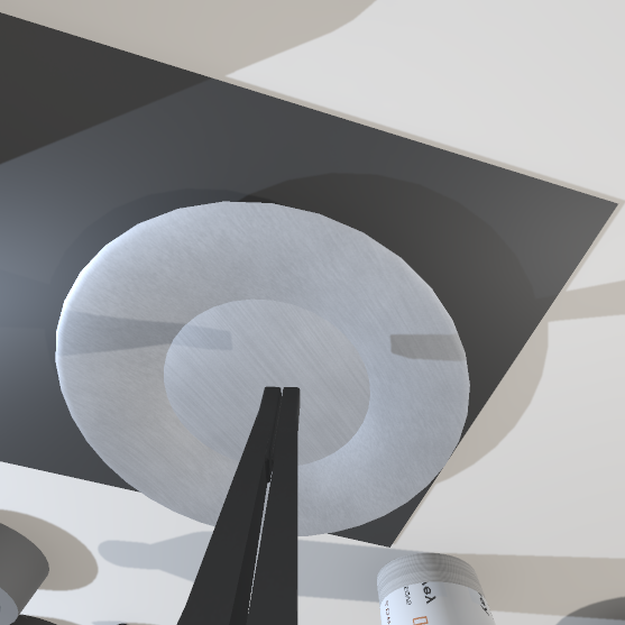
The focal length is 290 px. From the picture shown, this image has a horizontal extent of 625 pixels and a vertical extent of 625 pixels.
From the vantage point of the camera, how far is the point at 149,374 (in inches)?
5.08

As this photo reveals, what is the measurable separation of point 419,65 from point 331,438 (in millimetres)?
149

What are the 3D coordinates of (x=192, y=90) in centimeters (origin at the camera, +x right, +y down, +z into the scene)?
(-3.8, -7.0, 9.1)

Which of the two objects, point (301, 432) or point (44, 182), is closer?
point (44, 182)

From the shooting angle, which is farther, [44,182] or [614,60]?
[44,182]

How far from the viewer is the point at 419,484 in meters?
0.133

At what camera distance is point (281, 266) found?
0.332ft

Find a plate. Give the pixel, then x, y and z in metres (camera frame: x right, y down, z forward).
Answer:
[249, 324], at (-0.026, 0.005, 0.119)

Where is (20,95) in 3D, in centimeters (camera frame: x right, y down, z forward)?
(-9.6, -7.1, 9.4)

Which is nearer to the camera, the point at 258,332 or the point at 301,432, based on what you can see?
the point at 258,332

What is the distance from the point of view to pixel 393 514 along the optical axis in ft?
0.556

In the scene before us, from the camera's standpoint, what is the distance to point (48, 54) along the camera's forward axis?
0.089 meters

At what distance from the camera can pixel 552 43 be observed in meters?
0.084

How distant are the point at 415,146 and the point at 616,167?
67mm

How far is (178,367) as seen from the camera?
0.426 ft

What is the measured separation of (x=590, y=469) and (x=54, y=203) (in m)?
0.274

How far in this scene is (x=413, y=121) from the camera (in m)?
0.093

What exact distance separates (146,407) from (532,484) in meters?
0.204
